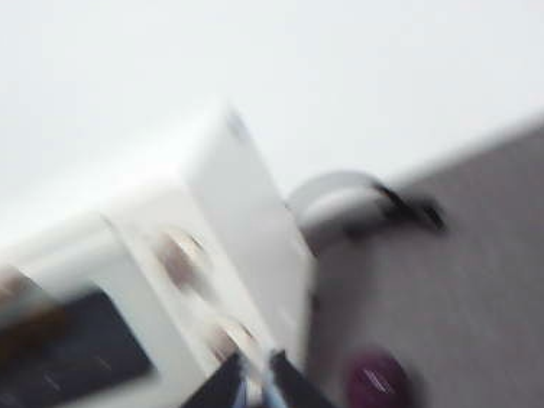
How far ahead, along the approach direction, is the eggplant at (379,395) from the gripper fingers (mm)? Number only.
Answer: 236
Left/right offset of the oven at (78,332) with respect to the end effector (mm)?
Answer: left by 136
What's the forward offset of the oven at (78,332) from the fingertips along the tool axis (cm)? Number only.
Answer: 31.4
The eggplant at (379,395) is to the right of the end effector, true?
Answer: Yes.
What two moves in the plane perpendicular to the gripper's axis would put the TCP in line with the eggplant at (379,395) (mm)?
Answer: right by 76; down by 170
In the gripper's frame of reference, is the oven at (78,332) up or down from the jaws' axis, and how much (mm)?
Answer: down by 167
